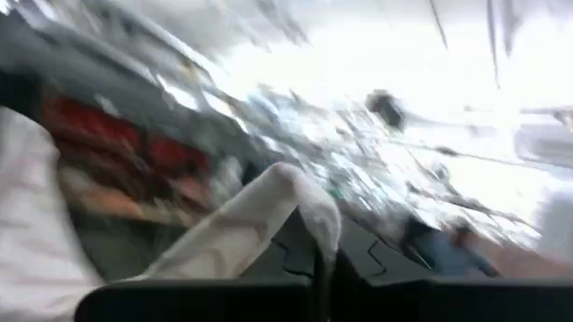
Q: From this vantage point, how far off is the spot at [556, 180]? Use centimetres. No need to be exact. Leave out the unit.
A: 278
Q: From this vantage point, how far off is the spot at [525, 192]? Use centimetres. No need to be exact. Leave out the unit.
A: 289
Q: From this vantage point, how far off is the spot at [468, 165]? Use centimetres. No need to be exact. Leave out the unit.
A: 311
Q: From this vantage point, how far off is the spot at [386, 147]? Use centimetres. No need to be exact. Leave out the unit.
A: 341
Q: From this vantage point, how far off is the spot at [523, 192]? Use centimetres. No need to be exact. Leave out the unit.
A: 289
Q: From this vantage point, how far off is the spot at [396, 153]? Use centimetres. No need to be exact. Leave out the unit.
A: 338
